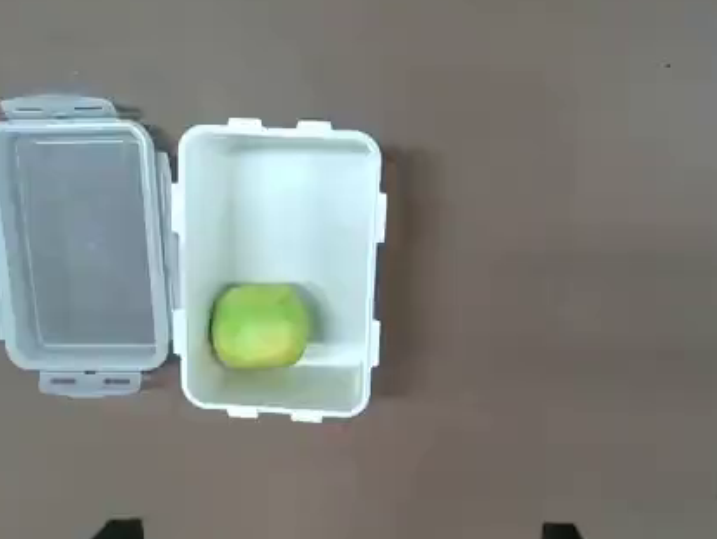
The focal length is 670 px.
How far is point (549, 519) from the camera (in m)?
0.65
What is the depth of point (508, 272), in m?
0.60
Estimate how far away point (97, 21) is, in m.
0.57
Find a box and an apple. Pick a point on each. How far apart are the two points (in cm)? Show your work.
Box: pixel (281, 182), depth ~ 59.1 cm
Apple: pixel (258, 324), depth ~ 53.8 cm
Offset in the image plane ~ 12.4 cm
Depth offset = 59.1 - 53.8 = 5.3 cm
Total distance = sqrt(offset in the image plane**2 + depth offset**2) = sqrt(12.4**2 + 5.3**2) = 13.5 cm
